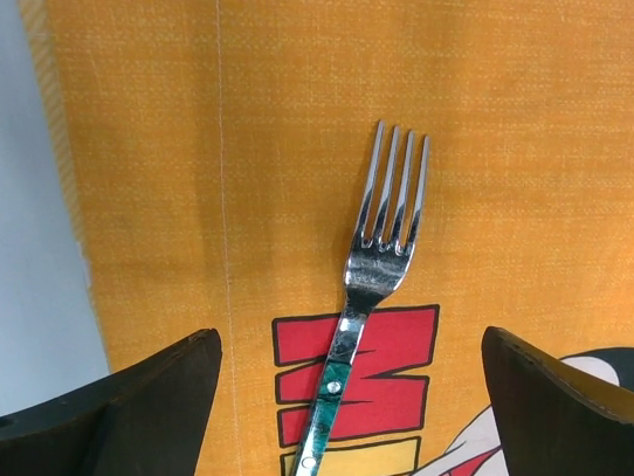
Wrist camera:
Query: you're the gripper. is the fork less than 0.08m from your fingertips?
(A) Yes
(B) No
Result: (A)
